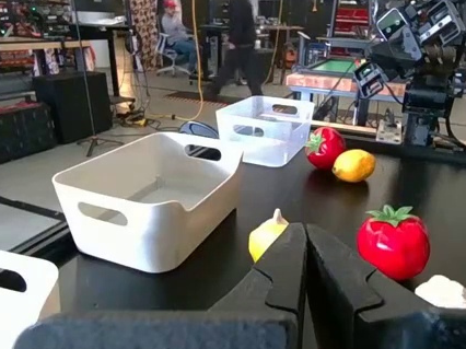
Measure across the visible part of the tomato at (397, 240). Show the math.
Actual size ~ 6.6 cm
Opposite edges: (363, 222), (428, 257)
Size in pixels = sqrt((428 - 363)**2 + (257 - 222)**2) = 74 px
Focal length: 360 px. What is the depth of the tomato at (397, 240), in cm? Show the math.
Distance from the camera = focal length * actual size / size in pixels = 360 * 6.6 / 74 = 32.1 cm
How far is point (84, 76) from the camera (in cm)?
307.1
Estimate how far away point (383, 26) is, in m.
0.561
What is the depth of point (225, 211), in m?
0.433
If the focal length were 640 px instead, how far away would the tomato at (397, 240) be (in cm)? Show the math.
Distance from the camera = focal length * actual size / size in pixels = 640 * 6.6 / 74 = 57.1 cm
